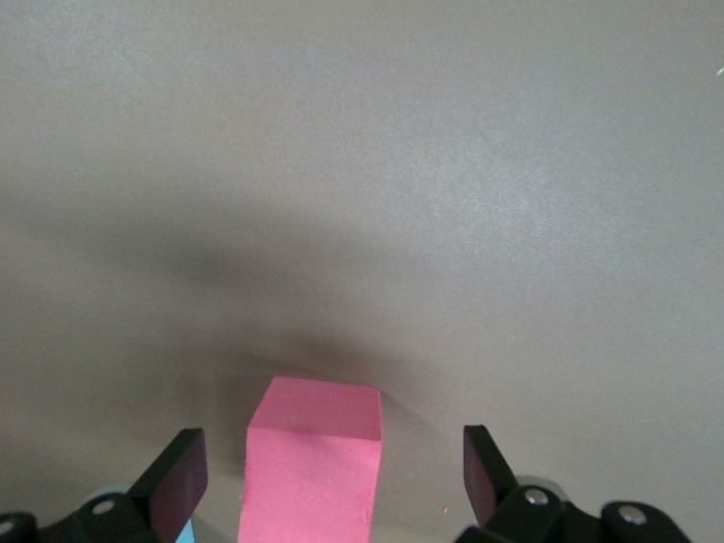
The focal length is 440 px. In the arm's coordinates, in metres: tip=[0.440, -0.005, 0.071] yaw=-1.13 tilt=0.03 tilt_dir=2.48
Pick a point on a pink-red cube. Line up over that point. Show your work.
Pink-red cube: at (311, 458)
Spot straight below the gripper: (347, 364)
Offset right in the picture ≈ -0.012 m
Offset up in the picture ≈ -0.020 m
Picture right, in the arm's axes = (cos(yaw), sin(yaw)) = (cos(-1.13), sin(-1.13)) = (0.427, -0.904)
Picture up, in the arm's axes = (-sin(yaw), cos(yaw)) = (0.904, 0.427)
Move = offset right × picture right + offset up × picture up = -0.012 × (0.427, -0.904) + (-0.020) × (0.904, 0.427) = (-0.023, 0.002) m
Goal = tip + move = (0.440, -0.005) + (-0.023, 0.002) = (0.417, -0.003) m
Distance to move = √((-0.023)² + 0.002²) = 0.023 m
Lined up before moving (within 0.02 m)? 0.023 ≥ 0.02, so no
